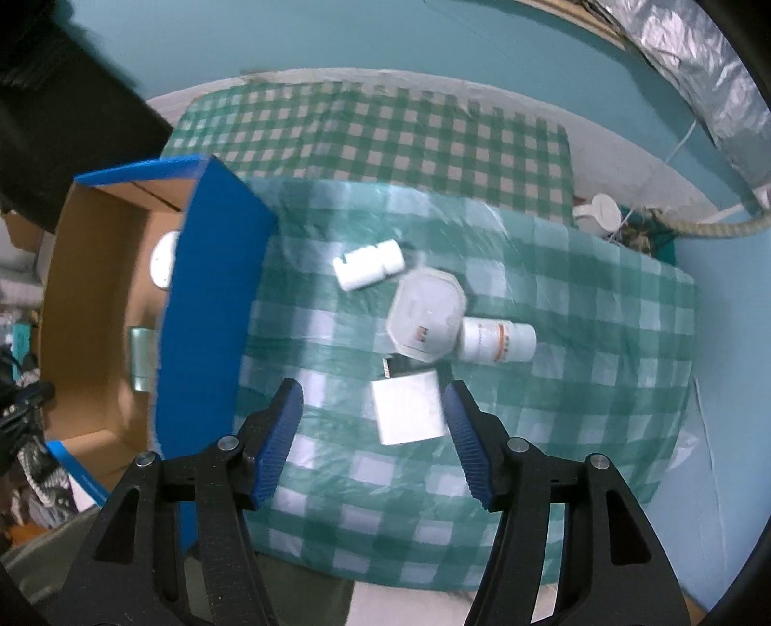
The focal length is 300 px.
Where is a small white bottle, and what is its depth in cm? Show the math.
Position in the image: (368, 264)
Edges: (337, 277), (402, 253)
Size in pixels = √((402 − 337)² + (277 − 253)²) = 69 px
True size ≈ 5.1 cm
Depth = focal length × true size ÷ size in pixels = 300 × 5.1 ÷ 69 = 22.2 cm
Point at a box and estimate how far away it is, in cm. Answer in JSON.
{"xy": [211, 308], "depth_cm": 18.4}
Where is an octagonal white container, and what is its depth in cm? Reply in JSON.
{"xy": [428, 313], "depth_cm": 21.3}
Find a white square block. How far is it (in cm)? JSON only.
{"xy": [408, 412], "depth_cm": 20.2}
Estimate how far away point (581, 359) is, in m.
0.215
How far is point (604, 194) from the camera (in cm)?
63.9
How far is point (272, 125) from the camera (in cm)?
64.2
